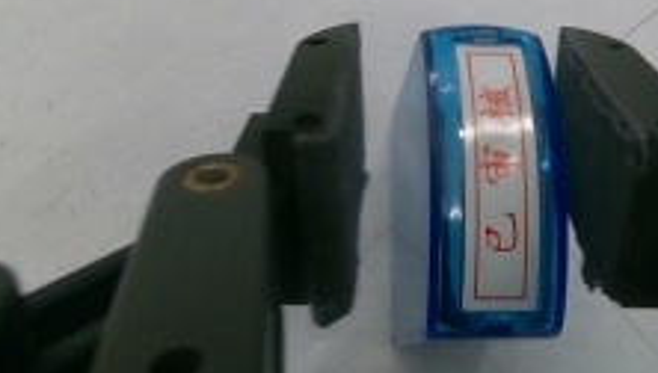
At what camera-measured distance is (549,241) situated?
90 mm

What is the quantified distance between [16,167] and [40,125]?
1.0 centimetres

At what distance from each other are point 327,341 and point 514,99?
7.0 cm

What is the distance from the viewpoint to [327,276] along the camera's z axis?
0.087 metres

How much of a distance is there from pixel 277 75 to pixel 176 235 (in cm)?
8.7

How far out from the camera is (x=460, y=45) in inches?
3.84

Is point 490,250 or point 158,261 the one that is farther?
point 490,250

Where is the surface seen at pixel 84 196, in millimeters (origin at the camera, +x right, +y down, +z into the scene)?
(-52, 2, 146)

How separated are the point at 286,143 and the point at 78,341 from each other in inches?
1.24

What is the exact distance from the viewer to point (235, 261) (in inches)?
2.61

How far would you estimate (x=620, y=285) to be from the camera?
0.262 feet

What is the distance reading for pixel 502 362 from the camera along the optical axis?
13.5 cm

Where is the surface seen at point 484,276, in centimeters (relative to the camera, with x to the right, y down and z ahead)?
(2.3, 1.3, 9.3)

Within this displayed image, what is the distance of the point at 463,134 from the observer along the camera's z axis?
0.093 meters

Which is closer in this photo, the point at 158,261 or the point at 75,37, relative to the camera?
the point at 158,261

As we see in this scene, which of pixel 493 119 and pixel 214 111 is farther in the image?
pixel 214 111

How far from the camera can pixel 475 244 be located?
0.092m

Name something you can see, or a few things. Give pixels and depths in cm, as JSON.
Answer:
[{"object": "blue stamp", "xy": [478, 185], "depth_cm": 9.2}]
